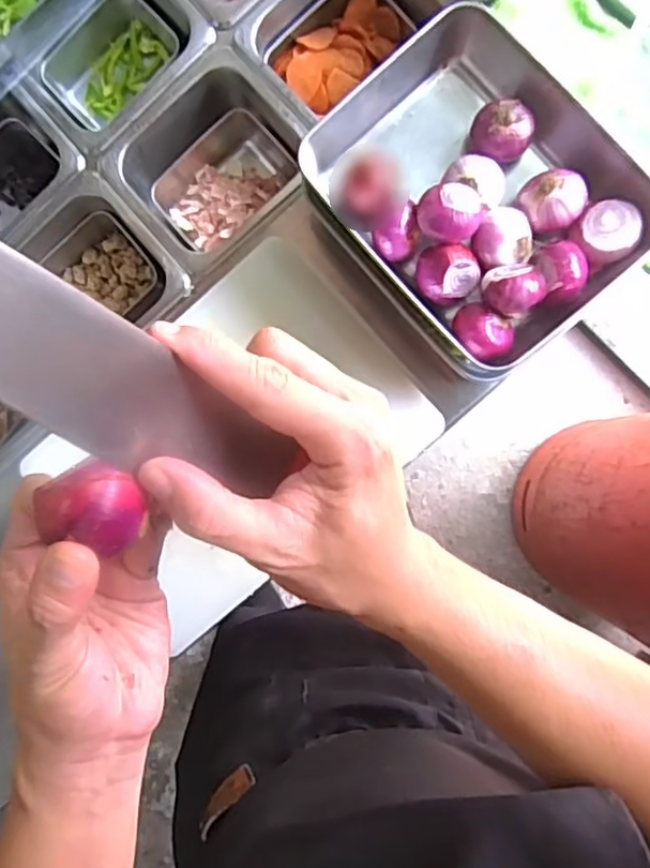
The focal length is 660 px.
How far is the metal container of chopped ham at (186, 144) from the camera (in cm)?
68.7
